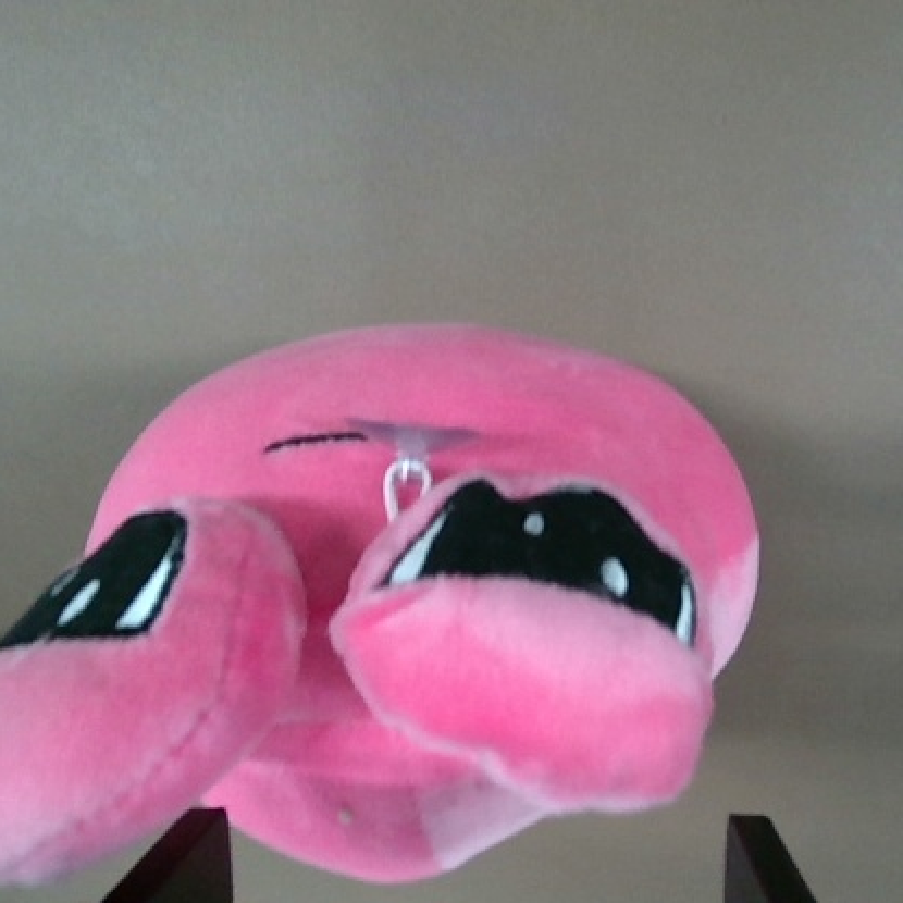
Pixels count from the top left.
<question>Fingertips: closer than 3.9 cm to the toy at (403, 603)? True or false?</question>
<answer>False.</answer>
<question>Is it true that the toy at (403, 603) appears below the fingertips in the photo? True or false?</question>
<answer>False.</answer>
